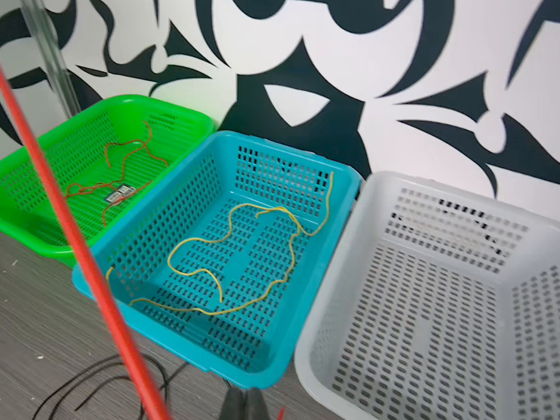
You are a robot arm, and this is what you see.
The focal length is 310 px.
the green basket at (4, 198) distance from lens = 20 inches
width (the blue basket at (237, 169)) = 10 inches
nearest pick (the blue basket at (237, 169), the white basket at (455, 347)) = the white basket
